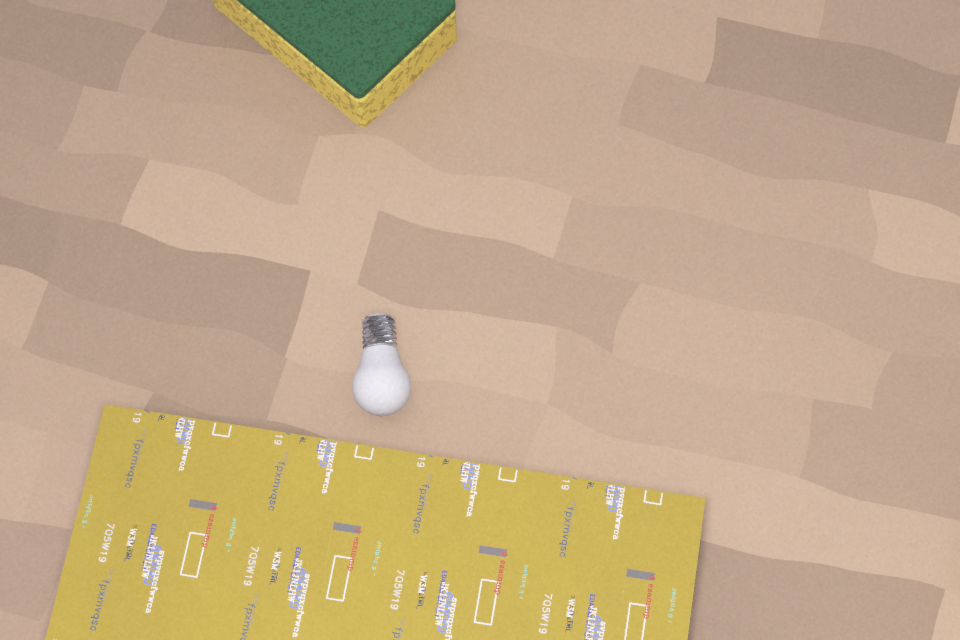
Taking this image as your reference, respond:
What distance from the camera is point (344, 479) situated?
2.354 ft

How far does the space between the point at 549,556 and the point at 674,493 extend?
0.054 m

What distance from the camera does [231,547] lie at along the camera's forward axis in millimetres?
708

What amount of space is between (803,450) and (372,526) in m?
0.175

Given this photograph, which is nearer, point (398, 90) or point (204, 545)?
point (204, 545)

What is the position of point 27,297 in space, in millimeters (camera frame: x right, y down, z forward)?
(-186, -9, 775)

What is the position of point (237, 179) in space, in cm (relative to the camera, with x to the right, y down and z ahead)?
(-10.2, -5.9, 79.4)

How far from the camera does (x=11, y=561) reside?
2.410 ft

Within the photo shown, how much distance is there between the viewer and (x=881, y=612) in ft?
2.371

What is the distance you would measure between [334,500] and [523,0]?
0.247 meters

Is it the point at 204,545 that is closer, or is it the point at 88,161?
the point at 204,545

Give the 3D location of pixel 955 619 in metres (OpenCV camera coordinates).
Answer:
(0.182, 0.115, 0.721)

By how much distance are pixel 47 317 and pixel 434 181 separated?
0.556ft

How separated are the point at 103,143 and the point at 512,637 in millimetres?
279

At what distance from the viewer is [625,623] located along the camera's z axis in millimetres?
696

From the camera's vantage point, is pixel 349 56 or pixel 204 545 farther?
pixel 349 56

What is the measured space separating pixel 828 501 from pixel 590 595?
0.355 ft

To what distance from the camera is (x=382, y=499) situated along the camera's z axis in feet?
2.344

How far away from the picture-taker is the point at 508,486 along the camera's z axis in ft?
2.348

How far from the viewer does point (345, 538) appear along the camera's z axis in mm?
709

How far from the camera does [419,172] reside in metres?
0.794
